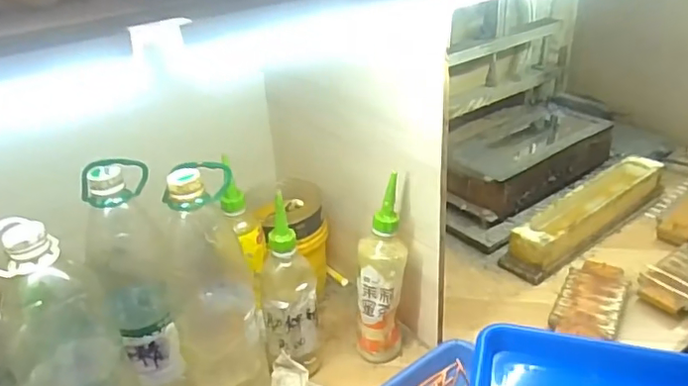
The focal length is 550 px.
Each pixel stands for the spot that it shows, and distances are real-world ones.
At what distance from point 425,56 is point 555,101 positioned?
767 millimetres

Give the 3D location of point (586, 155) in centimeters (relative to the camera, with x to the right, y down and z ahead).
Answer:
(46.9, -7.2, 107.0)

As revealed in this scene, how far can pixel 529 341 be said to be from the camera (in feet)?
1.952

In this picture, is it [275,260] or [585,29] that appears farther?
[585,29]

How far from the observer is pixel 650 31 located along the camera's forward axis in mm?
1264

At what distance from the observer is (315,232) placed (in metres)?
0.824

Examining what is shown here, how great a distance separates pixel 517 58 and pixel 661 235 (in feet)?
1.555

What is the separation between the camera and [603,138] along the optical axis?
1.088 meters

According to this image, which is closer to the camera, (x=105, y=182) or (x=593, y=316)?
(x=105, y=182)

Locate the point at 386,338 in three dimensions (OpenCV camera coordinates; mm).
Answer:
(55, 190, 718)

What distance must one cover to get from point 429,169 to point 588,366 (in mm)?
265

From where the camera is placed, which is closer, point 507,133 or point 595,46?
point 507,133

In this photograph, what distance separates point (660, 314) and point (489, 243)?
0.868 ft

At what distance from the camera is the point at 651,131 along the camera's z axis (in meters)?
1.331

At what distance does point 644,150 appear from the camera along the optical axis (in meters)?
1.255

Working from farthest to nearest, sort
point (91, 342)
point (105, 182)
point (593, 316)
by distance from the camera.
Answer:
1. point (593, 316)
2. point (91, 342)
3. point (105, 182)

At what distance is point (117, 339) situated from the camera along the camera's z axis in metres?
0.562

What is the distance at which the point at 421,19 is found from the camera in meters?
0.521

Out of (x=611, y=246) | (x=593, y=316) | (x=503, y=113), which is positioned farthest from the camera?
(x=503, y=113)

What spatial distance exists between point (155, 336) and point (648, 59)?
1.238 meters

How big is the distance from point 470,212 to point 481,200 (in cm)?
2.8

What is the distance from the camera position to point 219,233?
54.5cm

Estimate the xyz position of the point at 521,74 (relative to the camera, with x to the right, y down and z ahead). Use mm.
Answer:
(375, -249, 1165)
